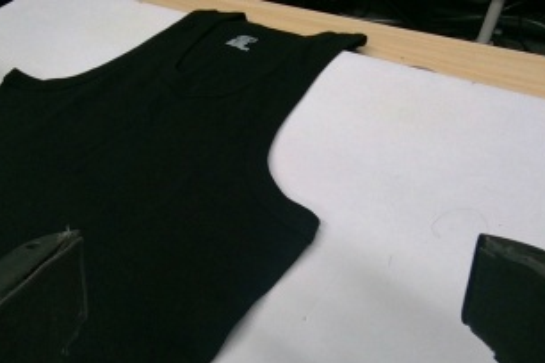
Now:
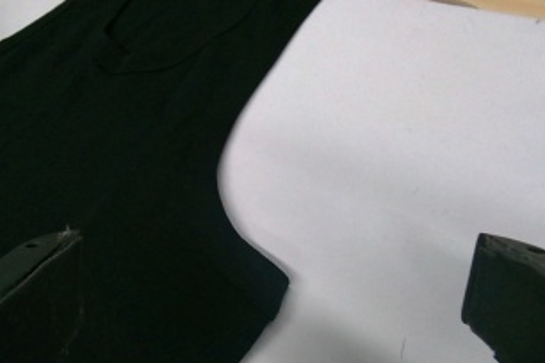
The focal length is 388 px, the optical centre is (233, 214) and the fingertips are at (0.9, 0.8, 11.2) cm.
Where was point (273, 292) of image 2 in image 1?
[309, 226]
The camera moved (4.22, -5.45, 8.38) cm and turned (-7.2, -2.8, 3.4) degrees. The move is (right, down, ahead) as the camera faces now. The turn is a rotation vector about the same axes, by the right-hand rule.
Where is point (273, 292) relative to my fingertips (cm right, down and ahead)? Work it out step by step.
Same point in image 1: (309, 226)
Lens distortion: small
Without the rotation = (309, 226) rotated by (7.2, 2.8, -3.4) degrees = (328, 172)
Shift in y = 172 - 292 = -120 px
Pixels from centre = 172 - 214 = -42 px
Depth = (focal length · move down - pixels from centre · move ahead) / shift = (388 · (-5.45) - (-42) · 8.38) / (-120) = (-2114.6 - (-351.96)) / (-120) = -1762.64 / (-120) = 14.7 cm
Right of the camera = (x - centre x) · depth / focal length = (273 - 233) · 14.7 / 388 = 1.5 cm
Down from the camera = (y - centre y) · depth / focal length = (292 - 214) · 14.7 / 388 = 3.0 cm
Offset = (right, down, depth) - fingertips = (1.5, 3.0, 14.7) - (0.9, 0.8, 11.2) = (0.6, 2.2, 3.5) cm
Between the fingers? no
